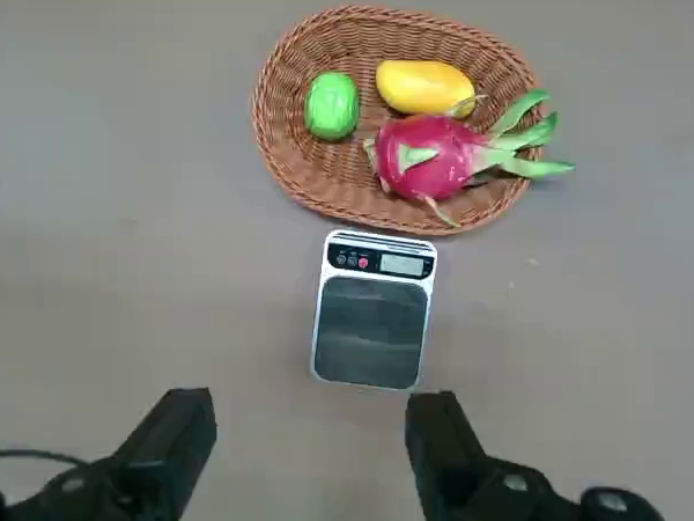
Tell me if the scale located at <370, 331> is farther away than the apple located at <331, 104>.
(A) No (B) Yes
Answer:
(B) Yes
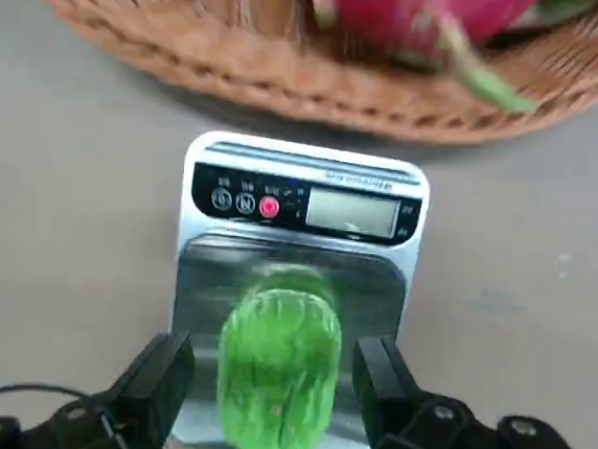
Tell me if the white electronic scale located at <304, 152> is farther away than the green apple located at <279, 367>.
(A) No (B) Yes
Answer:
(B) Yes
